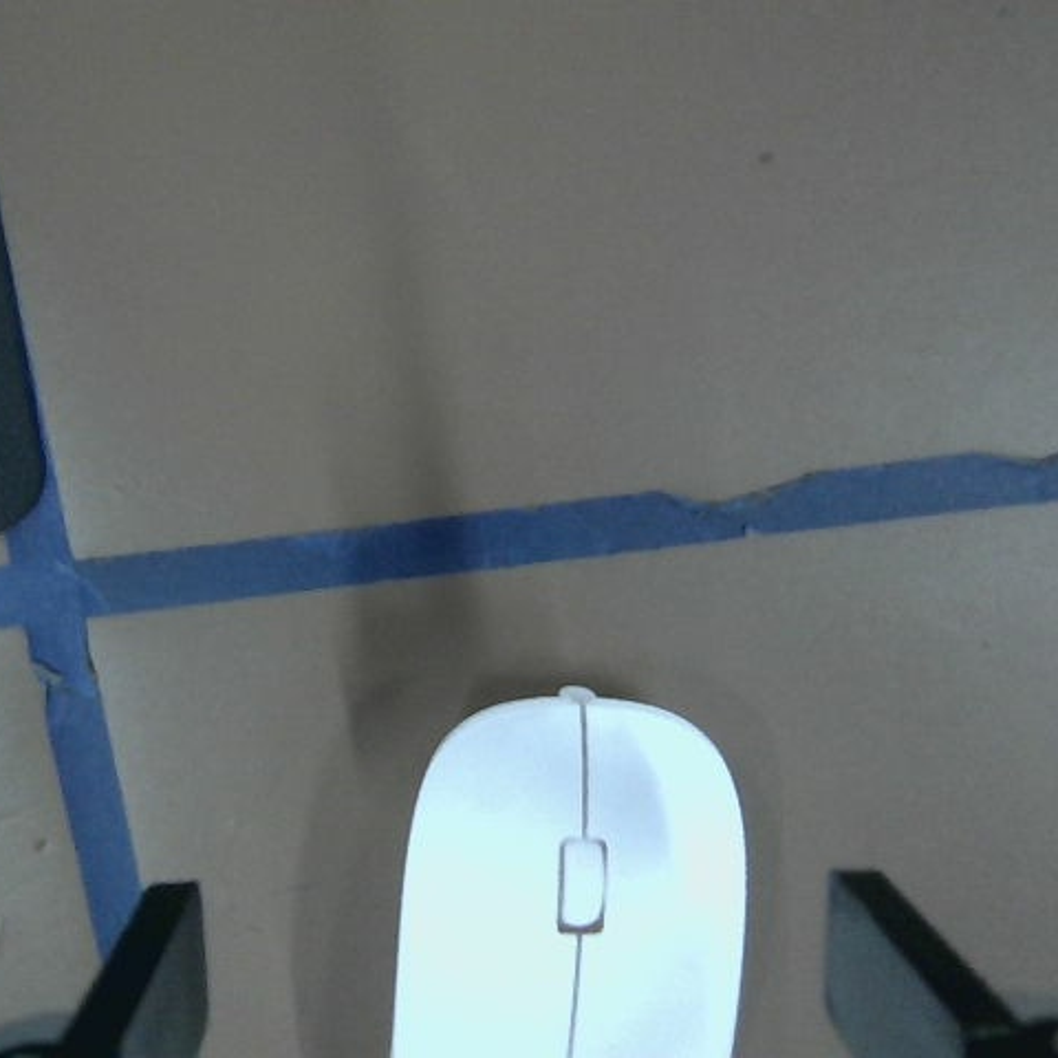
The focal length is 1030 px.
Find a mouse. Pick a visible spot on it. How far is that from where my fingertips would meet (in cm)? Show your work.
Where the fingertips would meet: pixel (507, 898), depth ~ 16.0 cm
Mouse: pixel (571, 913), depth ~ 16.5 cm
Ahead = object depth - fingertip depth = 16.5 - 16.0 = 0.5 cm
Right of the fingertips ~ 1.1 cm
Down from the fingertips ~ 0.4 cm
Total distance = sqrt(ahead**2 + right**2 + down**2) = sqrt(0.5**2 + 1.1**2 + 0.4**2) = 1.3 cm
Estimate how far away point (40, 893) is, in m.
0.183
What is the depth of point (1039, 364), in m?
0.169
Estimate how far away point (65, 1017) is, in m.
0.190
